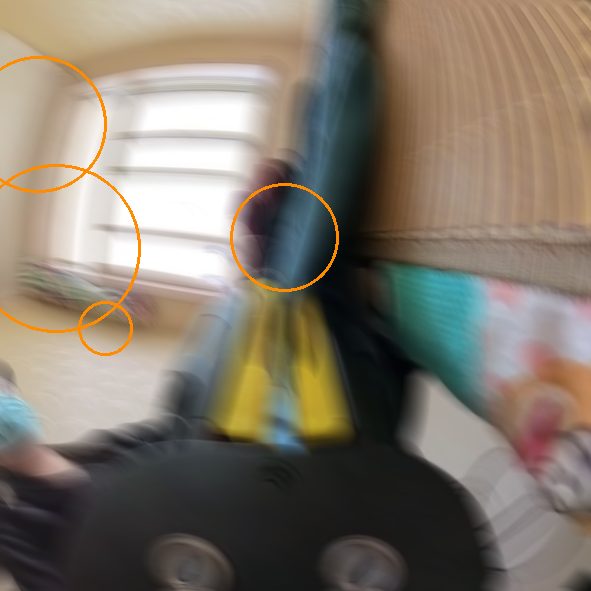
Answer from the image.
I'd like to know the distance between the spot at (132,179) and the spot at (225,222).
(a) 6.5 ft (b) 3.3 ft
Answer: (b) 3.3 ft
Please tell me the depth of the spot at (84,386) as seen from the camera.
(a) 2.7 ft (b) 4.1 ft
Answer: (a) 2.7 ft
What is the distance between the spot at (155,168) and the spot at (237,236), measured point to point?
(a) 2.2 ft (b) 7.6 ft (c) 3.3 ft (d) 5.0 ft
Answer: (c) 3.3 ft
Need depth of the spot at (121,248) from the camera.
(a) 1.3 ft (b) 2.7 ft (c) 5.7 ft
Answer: (c) 5.7 ft
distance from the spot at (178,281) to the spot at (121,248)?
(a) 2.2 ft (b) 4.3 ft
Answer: (a) 2.2 ft
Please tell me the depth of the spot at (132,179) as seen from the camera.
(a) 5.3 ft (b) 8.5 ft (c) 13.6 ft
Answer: (a) 5.3 ft
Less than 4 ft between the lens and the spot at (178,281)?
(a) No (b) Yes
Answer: (a) No
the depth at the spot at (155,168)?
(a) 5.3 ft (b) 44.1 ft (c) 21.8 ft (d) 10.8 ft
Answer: (a) 5.3 ft
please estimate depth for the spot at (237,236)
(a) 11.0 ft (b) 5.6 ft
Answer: (b) 5.6 ft
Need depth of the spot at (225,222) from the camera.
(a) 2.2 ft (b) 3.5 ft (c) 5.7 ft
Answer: (c) 5.7 ft
